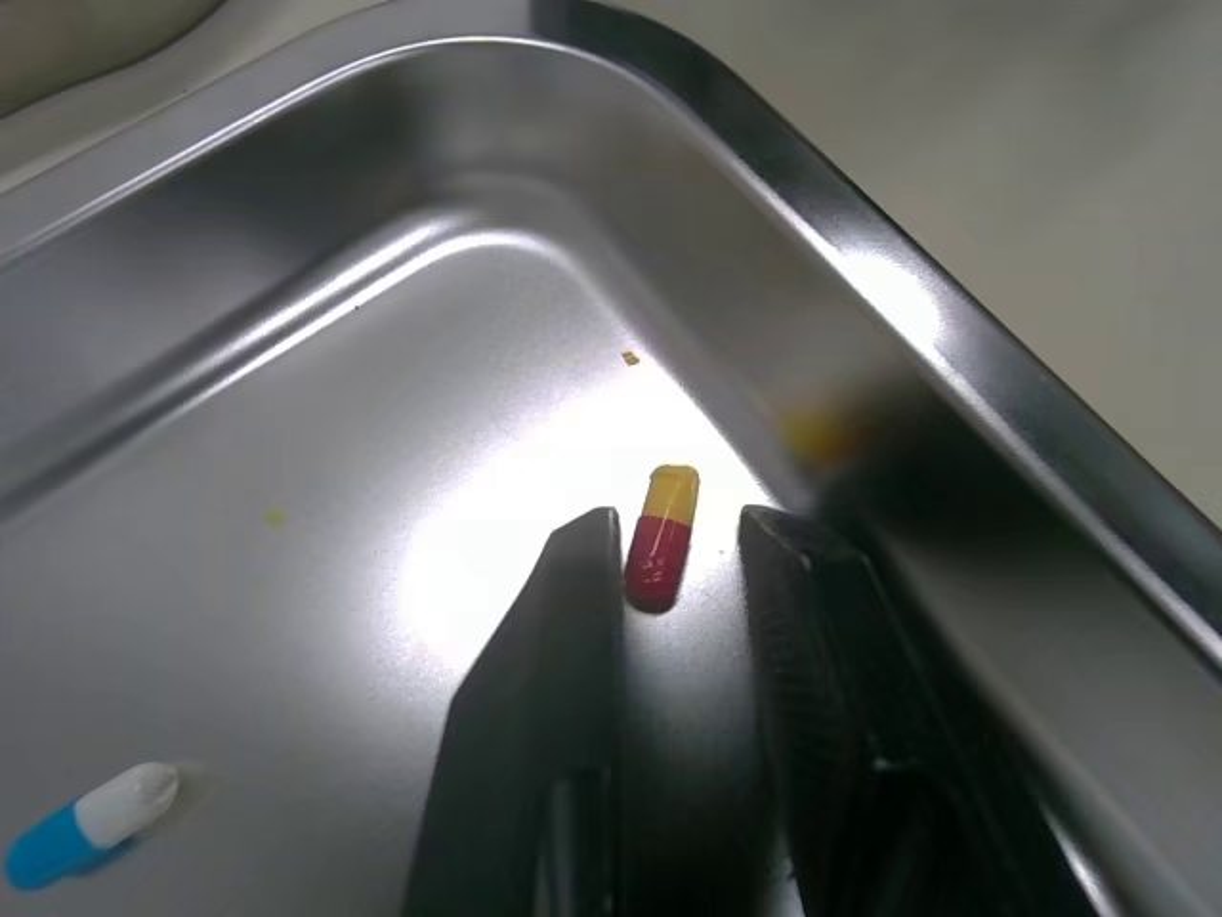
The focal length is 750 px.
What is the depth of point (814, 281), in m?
0.091
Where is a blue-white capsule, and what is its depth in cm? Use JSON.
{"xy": [86, 826], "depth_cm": 8.9}
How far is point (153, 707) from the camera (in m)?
0.097
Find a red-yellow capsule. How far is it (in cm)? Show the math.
Location: (663, 533)
Opposite edges: (643, 612), (680, 465)
Size in the image = √((680 - 643)² + (612 - 465)²) = 152 px
Physical size ≈ 2.0 cm
Distance = focal length × physical size / size in the image = 750 × 2.0 / 152 = 9.9 cm
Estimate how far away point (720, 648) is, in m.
0.096
